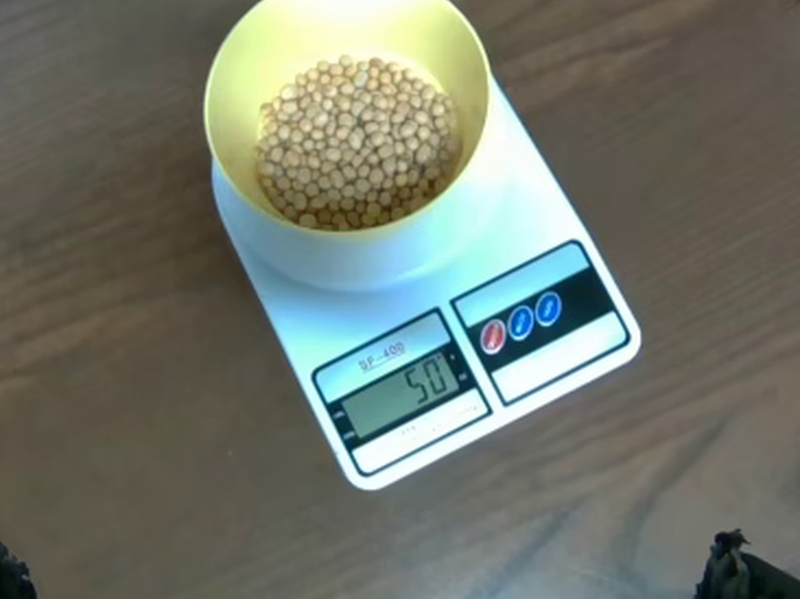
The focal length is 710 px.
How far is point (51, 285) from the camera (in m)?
0.373
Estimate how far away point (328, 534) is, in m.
0.335
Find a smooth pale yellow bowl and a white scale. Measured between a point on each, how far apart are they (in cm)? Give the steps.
Smooth pale yellow bowl: pixel (366, 14), depth ≈ 31.5 cm
White scale: pixel (429, 359), depth ≈ 32.8 cm
Difference across the image ≈ 15.7 cm
Depth difference = 32.8 - 31.5 = 1.3 cm
Distance = √(difference across the image² + depth difference²) = √(15.7² + 1.3²) = 15.8 cm
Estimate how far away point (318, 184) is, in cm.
31.6
